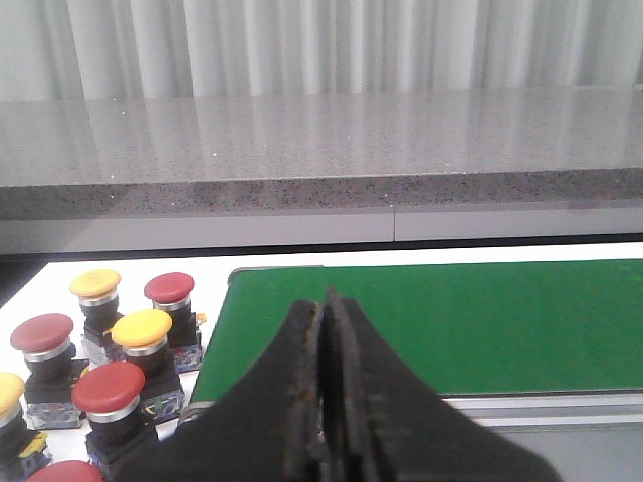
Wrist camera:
Please tell me the depth of the point at <48, 76> as seen from the camera.
=> Close to 102.3 centimetres.
Find out if the point at <312, 44> is farther than 200 centimetres from the camera
(Y/N)
=> N
The point at <528, 165> — depth?
=> It's about 56.4 centimetres away.
Which is closer: the point at <506, 301>, the point at <223, 189>?
=> The point at <506, 301> is closer to the camera.
Tell me how far into the scene the point at <528, 284> sits, measured from the camera.
=> Estimated at 37.4 centimetres.
